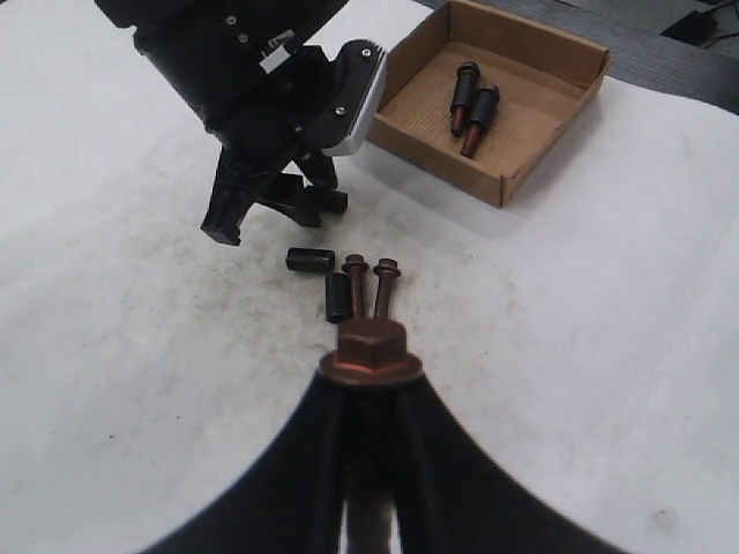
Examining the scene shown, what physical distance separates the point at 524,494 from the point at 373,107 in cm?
28.7

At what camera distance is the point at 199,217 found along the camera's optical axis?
48.2cm

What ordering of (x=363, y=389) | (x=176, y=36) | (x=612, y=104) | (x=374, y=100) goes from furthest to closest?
(x=612, y=104), (x=374, y=100), (x=176, y=36), (x=363, y=389)

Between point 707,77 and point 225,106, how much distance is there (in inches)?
15.76

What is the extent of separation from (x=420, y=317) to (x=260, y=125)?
0.17 meters

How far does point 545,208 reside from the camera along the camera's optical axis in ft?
1.43

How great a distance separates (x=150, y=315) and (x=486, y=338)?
254 millimetres

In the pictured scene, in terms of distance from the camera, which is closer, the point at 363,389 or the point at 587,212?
the point at 363,389

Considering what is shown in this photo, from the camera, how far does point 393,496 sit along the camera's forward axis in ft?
0.37

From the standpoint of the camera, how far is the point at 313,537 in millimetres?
62

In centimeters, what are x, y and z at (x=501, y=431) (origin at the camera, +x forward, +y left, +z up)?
(35.8, -8.3, -11.2)

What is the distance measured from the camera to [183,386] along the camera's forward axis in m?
0.41

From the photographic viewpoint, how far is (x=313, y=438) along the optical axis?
0.09 m

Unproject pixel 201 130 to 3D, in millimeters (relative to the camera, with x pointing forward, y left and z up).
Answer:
(535, 158, 114)

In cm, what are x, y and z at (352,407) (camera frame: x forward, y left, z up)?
(10.4, 0.3, -2.9)

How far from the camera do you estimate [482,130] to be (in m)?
0.47

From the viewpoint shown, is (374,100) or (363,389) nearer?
(363,389)

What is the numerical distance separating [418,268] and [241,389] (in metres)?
0.15

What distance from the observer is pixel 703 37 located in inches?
55.82

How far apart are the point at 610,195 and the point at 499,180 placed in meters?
0.09

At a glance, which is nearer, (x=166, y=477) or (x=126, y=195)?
(x=166, y=477)

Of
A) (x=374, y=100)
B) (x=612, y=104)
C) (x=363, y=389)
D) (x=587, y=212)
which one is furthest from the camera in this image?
(x=612, y=104)

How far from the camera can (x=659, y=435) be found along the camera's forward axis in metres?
0.34
